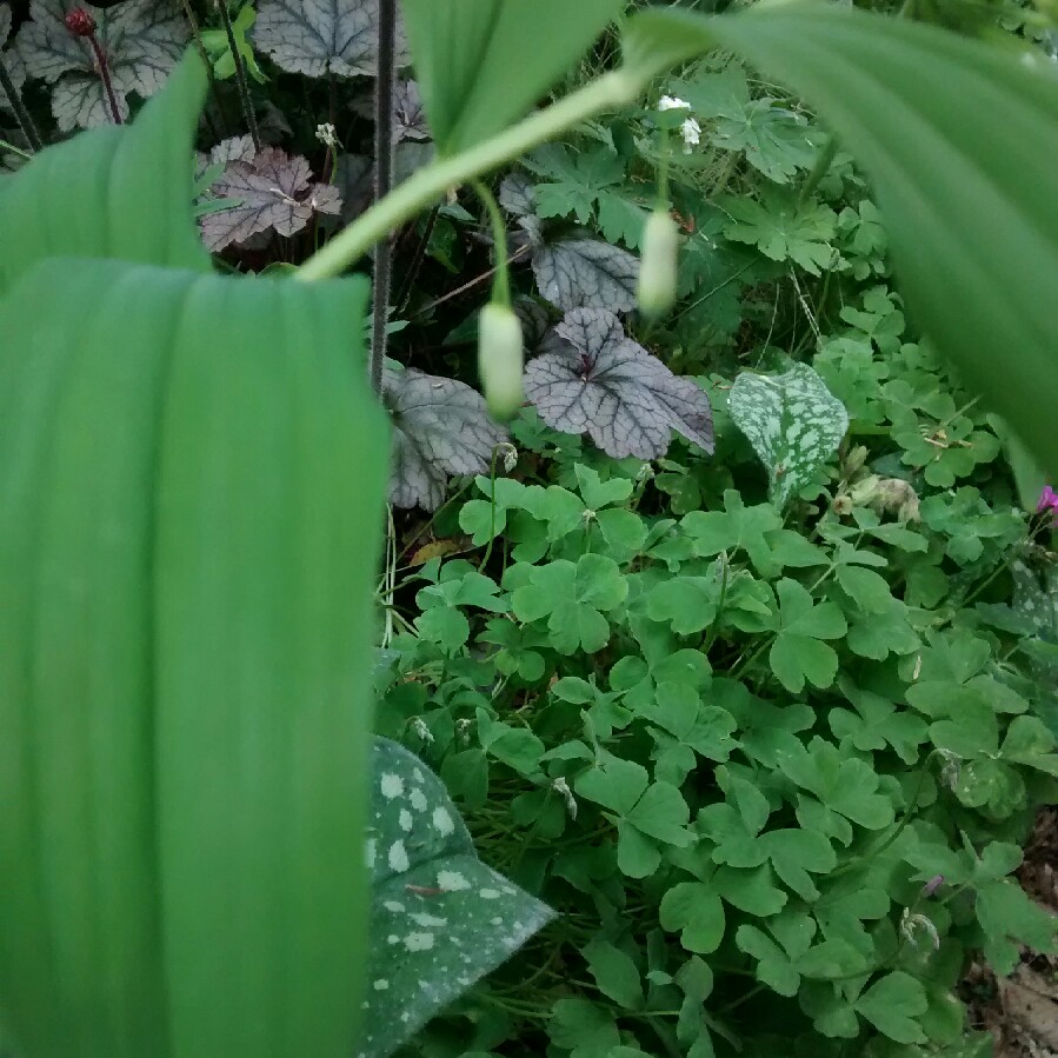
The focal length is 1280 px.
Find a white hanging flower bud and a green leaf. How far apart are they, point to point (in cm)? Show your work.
White hanging flower bud: pixel (500, 360), depth: about 22.0 cm
Green leaf: pixel (789, 425), depth: about 59.7 cm
Offset across the image: about 12.7 cm
Depth offset = 59.7 - 22.0 = 37.7 cm
Total distance = sqrt(offset across the image^2 + depth offset^2) = sqrt(12.7^2 + 37.7^2) = 39.8 cm
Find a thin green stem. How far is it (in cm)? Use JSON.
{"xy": [465, 172], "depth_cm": 21.4}
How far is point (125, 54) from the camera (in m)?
0.693
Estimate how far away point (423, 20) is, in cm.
21.7
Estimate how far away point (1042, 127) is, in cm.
18.7
